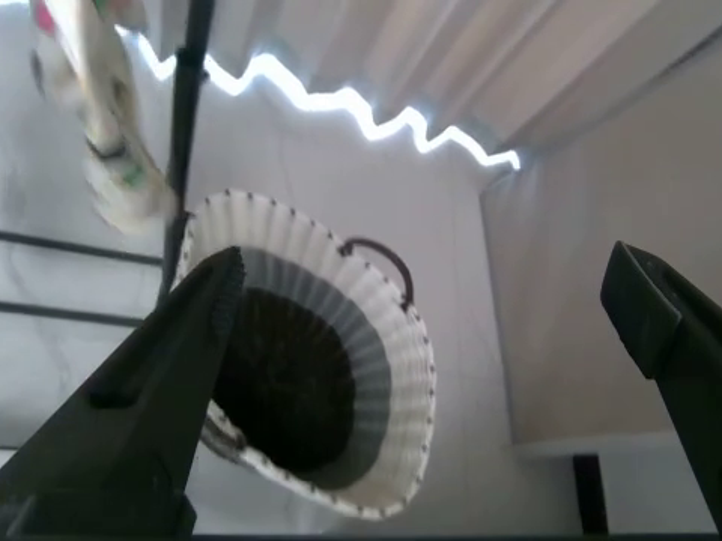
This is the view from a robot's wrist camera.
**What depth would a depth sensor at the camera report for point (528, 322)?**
Approximately 51.8 inches.

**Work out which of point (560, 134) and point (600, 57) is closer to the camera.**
Point (600, 57).

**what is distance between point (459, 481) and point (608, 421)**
Approximately 15.1 inches.

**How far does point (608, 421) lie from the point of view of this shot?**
Approximately 42.1 inches.

